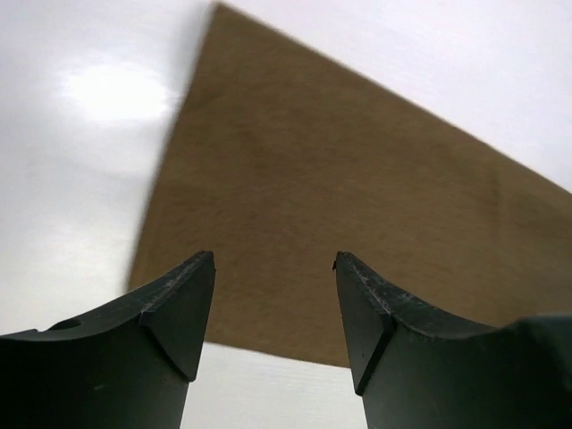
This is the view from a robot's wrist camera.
point (456, 242) distance from viewpoint ... 33.1 centimetres.
Distance (point (312, 306), point (528, 148)) ... 25.3 centimetres.
range to point (361, 210) ... 29.4 centimetres.
point (528, 148) vs point (111, 28) farther ... Point (528, 148).
Euclidean distance point (111, 28) to point (361, 210) ... 21.9 centimetres.
larger camera distance point (312, 306) or point (304, 96) ... Point (312, 306).
